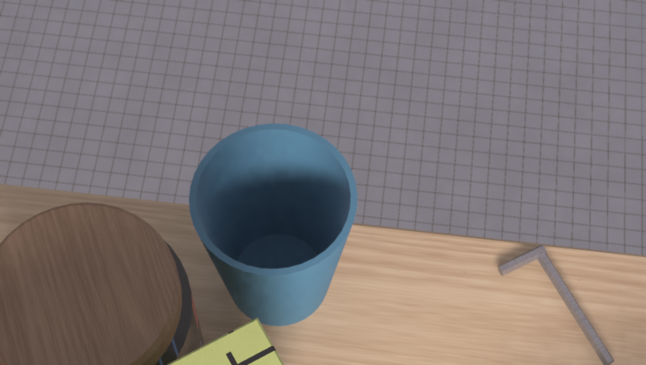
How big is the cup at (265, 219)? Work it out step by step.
Real span ≈ 7.1 cm
Edges: (190, 191), (343, 248)
Apparent span = √((343 - 190)² + (248 - 191)²) = 163 px
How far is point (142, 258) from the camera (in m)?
0.457
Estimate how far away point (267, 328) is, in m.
0.586
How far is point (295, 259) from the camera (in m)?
0.598
